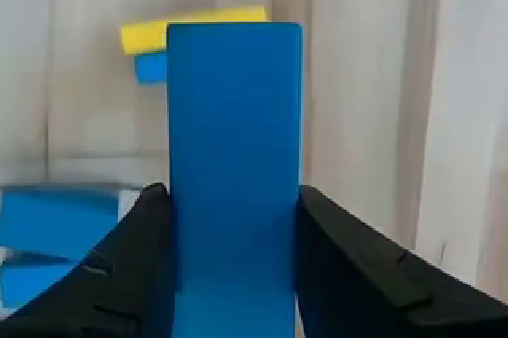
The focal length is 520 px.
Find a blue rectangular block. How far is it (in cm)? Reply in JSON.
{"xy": [234, 193], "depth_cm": 9.3}
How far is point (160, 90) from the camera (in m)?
0.295
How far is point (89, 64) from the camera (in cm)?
28.9
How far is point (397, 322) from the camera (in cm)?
6.0
